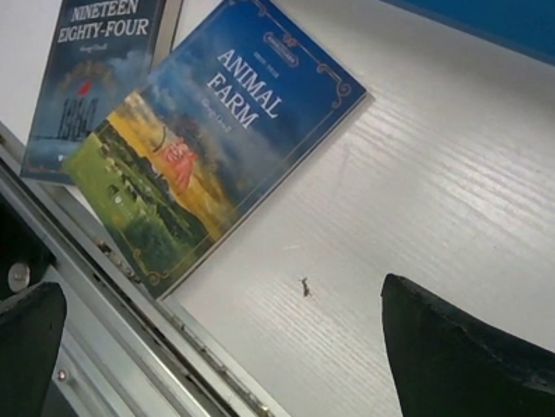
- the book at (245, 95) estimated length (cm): 20.4
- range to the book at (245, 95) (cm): 39.4
